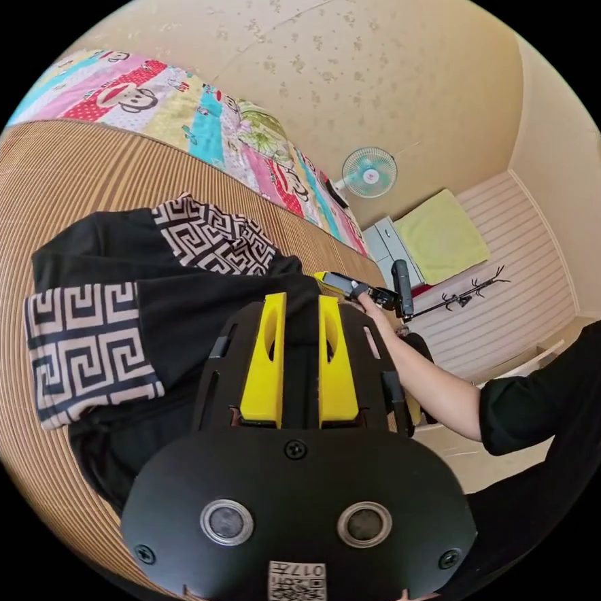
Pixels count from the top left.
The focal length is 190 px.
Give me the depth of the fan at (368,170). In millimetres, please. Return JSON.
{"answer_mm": 969}
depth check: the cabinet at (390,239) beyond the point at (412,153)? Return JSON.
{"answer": true}
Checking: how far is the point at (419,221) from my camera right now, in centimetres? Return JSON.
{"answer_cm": 166.7}
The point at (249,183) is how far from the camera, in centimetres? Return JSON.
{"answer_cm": 41.0}
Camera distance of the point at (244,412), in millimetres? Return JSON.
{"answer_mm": 61}
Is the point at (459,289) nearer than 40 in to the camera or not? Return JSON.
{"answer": false}
